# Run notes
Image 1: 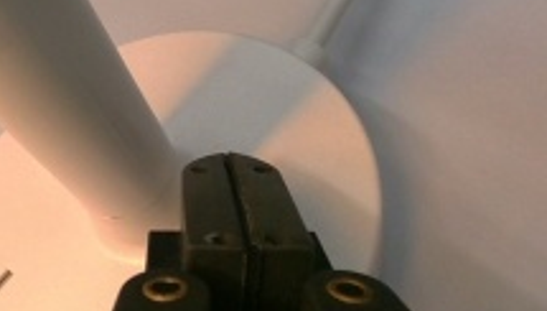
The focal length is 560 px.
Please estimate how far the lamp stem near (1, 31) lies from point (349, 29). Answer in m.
0.131m.
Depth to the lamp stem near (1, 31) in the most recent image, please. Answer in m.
0.062m.
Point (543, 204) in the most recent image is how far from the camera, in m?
0.144m.
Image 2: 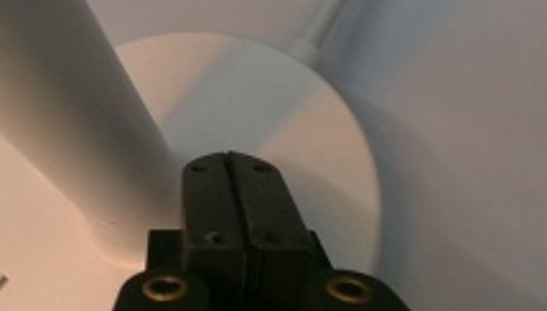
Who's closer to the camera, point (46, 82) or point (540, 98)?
Point (46, 82).
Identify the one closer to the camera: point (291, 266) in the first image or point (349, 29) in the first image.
Point (291, 266) in the first image.
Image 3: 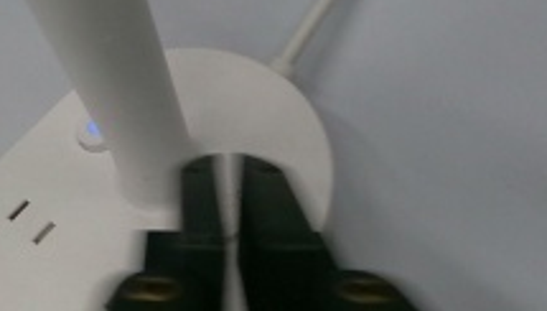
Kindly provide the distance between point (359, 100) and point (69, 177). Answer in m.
0.108m.
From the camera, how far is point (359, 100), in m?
0.211m.
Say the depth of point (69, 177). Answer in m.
0.164m.
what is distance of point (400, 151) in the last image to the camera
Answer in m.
0.200m.
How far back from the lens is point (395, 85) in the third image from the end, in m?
0.166m.
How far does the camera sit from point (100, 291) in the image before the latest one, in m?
0.113m.
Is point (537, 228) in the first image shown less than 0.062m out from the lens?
No.
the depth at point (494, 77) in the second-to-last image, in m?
0.162m.
